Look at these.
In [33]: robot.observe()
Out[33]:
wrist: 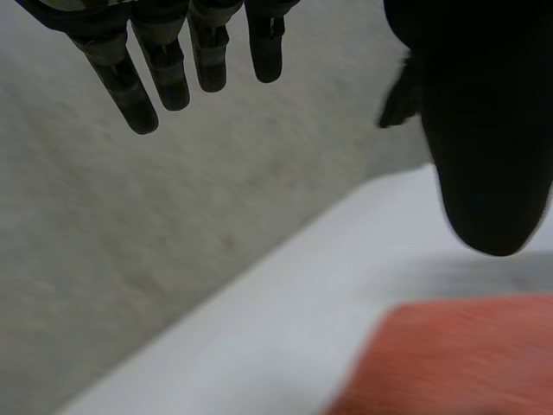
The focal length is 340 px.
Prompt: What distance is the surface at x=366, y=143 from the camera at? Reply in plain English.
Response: Looks like 94.6 cm.

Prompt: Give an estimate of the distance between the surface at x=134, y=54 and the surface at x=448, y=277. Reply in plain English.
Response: Approximately 63.9 cm.

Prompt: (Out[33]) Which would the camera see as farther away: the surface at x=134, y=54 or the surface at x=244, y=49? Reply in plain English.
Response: The surface at x=244, y=49 is further away.

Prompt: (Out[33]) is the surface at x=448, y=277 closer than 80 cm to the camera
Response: Yes

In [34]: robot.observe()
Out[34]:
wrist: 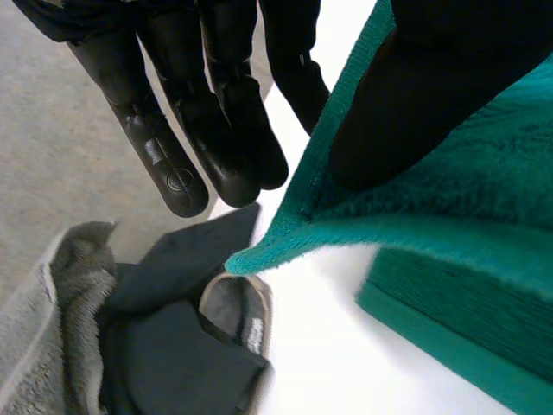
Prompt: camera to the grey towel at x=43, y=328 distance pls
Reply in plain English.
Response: The grey towel at x=43, y=328 sits about 22.5 cm away.

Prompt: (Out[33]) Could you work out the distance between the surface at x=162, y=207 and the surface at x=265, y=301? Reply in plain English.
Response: ~27.2 cm

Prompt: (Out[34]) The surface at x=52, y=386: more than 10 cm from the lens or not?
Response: Yes

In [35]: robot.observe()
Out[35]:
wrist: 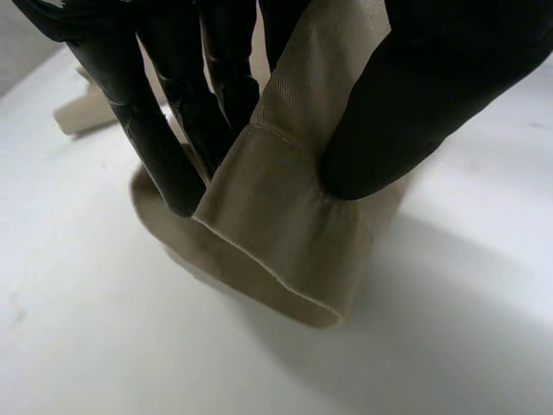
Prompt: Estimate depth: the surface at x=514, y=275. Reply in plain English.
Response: Close to 13.4 cm.

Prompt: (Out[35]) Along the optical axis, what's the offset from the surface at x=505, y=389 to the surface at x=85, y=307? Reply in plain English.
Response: The surface at x=85, y=307 is farther by 7.4 cm.

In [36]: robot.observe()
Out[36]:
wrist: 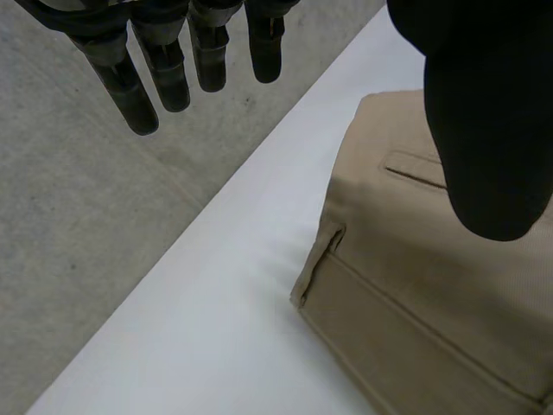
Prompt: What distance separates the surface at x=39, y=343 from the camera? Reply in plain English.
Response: That's 53.3 cm.

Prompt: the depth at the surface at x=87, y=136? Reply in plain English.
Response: Depth: 52.9 cm.

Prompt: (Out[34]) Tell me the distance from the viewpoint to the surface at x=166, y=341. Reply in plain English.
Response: Its depth is about 27.8 cm.

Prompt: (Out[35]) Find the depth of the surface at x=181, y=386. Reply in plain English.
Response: It's roughly 14.3 cm from the lens.

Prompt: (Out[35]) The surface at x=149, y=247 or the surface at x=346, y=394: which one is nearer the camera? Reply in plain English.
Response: Pretty sure it's the surface at x=346, y=394.

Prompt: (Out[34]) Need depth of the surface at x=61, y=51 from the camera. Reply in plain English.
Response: 48.8 cm.

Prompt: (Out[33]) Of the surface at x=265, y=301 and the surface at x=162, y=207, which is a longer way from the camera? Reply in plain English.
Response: Probably the surface at x=162, y=207.

